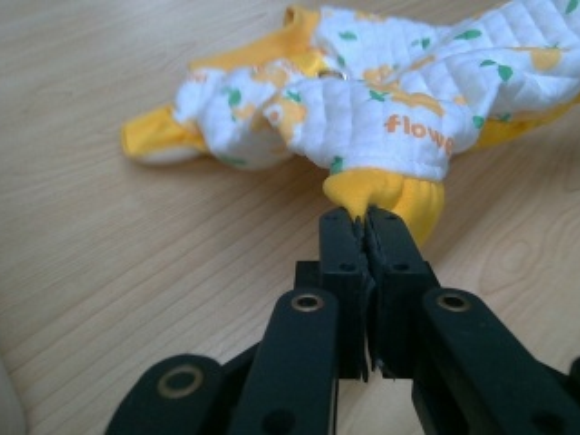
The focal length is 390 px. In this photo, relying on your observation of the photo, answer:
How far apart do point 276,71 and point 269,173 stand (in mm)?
67

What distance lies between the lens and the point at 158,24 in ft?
1.090

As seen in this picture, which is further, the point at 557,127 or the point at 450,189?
the point at 557,127

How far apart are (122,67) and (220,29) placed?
0.278ft

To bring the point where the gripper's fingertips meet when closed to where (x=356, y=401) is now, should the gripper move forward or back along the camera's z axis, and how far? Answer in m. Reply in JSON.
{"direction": "forward", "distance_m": 0.052}

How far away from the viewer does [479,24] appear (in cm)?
20.0

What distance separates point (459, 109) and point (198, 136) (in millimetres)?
145

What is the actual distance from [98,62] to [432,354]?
0.320 metres

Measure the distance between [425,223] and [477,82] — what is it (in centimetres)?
7.0

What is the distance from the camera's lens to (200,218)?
0.720ft

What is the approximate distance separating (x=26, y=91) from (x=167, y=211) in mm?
154

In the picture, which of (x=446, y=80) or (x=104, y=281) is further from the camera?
(x=104, y=281)

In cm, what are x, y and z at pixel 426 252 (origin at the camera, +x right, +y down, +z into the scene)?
(7.3, 1.9, 20.4)

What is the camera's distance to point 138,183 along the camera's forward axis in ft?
0.768

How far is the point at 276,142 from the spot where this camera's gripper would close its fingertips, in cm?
9.4

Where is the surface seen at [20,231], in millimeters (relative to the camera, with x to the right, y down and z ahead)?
(-142, 7, 217)

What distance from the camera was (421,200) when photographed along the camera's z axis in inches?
5.18

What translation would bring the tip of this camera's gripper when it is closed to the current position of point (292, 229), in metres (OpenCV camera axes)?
(-0.016, -0.001, 0.102)

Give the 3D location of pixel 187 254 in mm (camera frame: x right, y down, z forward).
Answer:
(-52, 19, 207)

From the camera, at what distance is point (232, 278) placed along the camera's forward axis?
0.651 ft

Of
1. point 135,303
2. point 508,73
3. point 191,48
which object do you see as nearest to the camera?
point 508,73

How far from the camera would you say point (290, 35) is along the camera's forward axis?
273mm

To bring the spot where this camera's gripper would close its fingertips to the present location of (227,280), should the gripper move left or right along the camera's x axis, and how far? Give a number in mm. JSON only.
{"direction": "left", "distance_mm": 48}

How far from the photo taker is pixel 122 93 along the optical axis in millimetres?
281

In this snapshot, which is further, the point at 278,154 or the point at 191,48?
the point at 191,48

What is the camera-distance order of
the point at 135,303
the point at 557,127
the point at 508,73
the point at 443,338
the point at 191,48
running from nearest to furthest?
the point at 443,338 → the point at 508,73 → the point at 135,303 → the point at 557,127 → the point at 191,48

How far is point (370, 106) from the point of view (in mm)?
149
